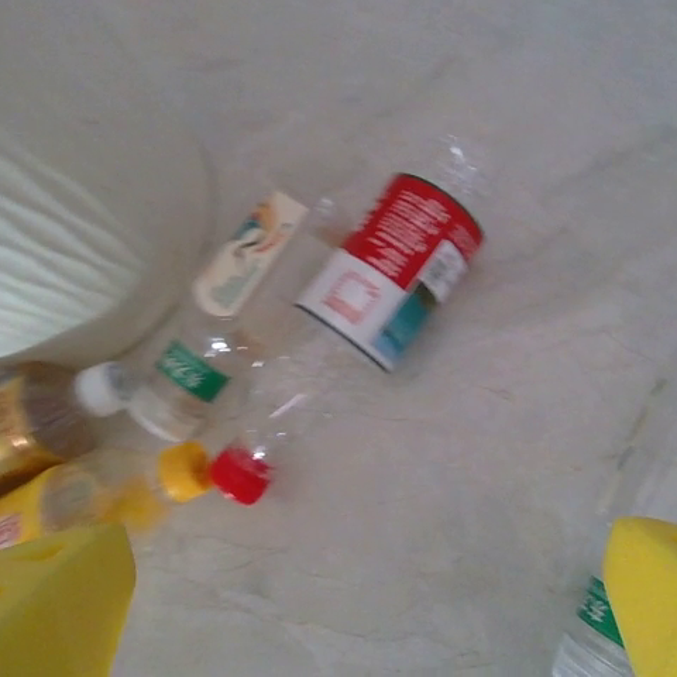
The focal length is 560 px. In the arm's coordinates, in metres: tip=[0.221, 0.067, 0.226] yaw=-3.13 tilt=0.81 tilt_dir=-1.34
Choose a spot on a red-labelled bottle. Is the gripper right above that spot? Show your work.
Red-labelled bottle: at (394, 270)
Spot straight below the gripper: (456, 534)
Offset right in the image ≈ -0.018 m
Offset up in the image ≈ 0.125 m
Image right, in the arm's axes = (cos(yaw), sin(yaw)) = (cos(-3.13), sin(-3.13)) = (-1.000, -0.012)
Image up, in the arm's axes = (-sin(yaw), cos(yaw)) = (0.012, -1.000)
Move = offset right * image right + offset up * image up = -0.018 * (-1.000, -0.012) + 0.125 * (0.012, -1.000) = (0.019, -0.125) m
New position = tip + move = (0.221, 0.067) + (0.019, -0.125) = (0.240, -0.058) m
Distance to move = sqrt(0.019^2 + (-0.125)^2) = 0.126 m
Lined up (within 0.02 m)? 0.126 >= 0.02, so no
